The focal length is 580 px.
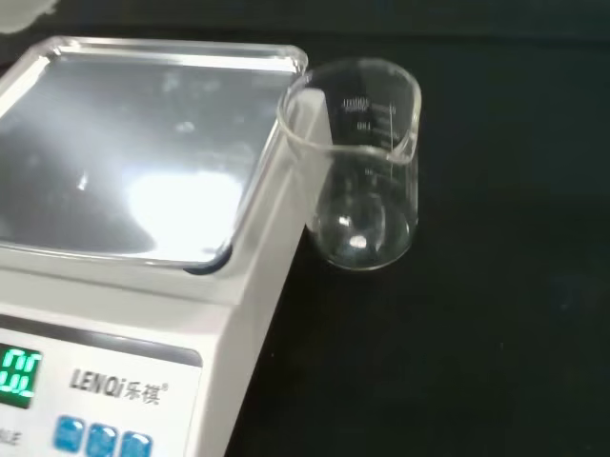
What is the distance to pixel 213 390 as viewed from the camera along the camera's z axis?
0.241 meters

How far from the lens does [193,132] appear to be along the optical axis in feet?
1.002

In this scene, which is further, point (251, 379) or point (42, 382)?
point (251, 379)

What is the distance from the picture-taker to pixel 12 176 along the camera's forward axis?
0.989ft

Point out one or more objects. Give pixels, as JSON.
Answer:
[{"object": "beaker", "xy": [360, 179]}]

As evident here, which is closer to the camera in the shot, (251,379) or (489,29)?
(251,379)

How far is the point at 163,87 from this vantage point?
0.334m

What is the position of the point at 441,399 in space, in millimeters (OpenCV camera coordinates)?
(63, 81, 277)

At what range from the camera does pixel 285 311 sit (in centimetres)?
31.8

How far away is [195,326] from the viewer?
246 mm

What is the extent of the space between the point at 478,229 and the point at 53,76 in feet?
0.881

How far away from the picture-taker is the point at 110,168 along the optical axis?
0.974 feet

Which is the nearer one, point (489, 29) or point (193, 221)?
point (193, 221)

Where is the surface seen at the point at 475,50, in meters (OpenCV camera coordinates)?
(0.125, -0.133, 0.437)

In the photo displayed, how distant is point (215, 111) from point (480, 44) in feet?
0.764

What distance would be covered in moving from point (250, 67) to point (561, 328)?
216 mm

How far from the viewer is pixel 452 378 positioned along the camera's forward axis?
0.927 feet

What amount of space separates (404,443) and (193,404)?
0.325 feet
